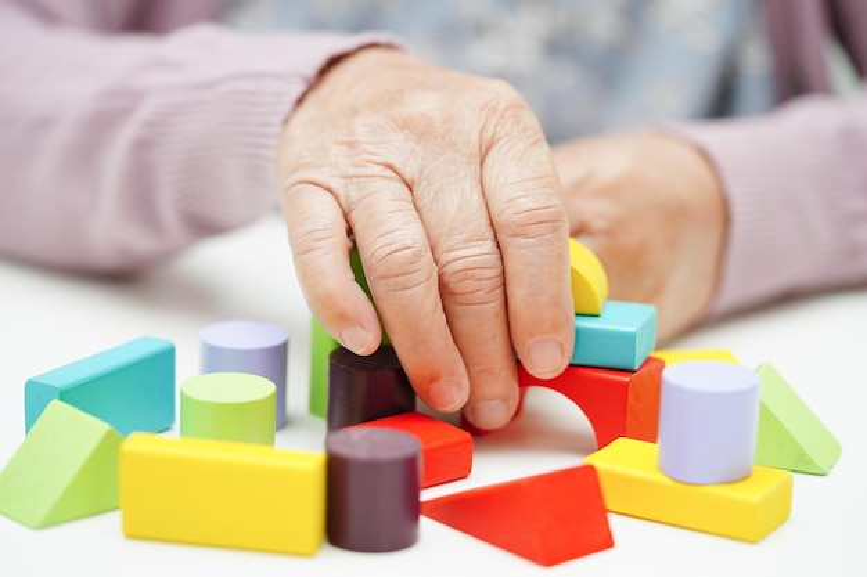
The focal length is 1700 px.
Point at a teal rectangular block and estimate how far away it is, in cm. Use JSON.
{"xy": [112, 386], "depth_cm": 45.8}
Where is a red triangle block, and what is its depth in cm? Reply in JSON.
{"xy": [532, 515], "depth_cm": 40.7}
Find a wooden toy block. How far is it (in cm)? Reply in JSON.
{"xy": [690, 501], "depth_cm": 42.3}
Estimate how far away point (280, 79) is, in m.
0.58
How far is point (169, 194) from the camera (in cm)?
60.8
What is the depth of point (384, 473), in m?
0.40
